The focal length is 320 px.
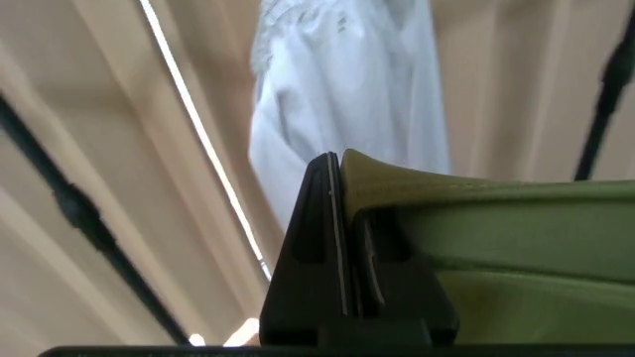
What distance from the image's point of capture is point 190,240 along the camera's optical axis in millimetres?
818

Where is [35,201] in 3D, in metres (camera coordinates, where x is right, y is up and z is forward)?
(-0.583, -0.045, 0.675)

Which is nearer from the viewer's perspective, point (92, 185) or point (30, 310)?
point (92, 185)

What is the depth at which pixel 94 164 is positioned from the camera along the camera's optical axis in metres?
0.633

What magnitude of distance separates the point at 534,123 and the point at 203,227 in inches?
34.25

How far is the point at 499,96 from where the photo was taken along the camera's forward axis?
76.6cm

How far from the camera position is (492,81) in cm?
74.0

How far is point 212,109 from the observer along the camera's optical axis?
0.620m

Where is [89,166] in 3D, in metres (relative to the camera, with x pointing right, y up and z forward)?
(-0.437, 0.027, 0.630)

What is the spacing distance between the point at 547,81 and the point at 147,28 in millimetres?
848

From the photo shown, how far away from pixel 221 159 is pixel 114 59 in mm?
259

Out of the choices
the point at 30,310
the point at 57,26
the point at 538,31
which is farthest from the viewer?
the point at 30,310

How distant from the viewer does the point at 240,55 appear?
605 mm

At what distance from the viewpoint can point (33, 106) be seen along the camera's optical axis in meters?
0.565

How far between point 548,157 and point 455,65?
41.3 cm

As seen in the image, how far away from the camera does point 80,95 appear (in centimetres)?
58.5

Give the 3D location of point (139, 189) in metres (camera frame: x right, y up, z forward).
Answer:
(-0.381, -0.021, 0.707)

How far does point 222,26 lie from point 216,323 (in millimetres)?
862

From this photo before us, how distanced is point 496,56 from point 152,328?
1189 mm

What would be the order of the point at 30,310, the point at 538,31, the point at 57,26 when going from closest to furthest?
the point at 57,26, the point at 538,31, the point at 30,310

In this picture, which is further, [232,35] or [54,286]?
[54,286]

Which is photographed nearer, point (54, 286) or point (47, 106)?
point (47, 106)

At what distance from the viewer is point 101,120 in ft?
2.027
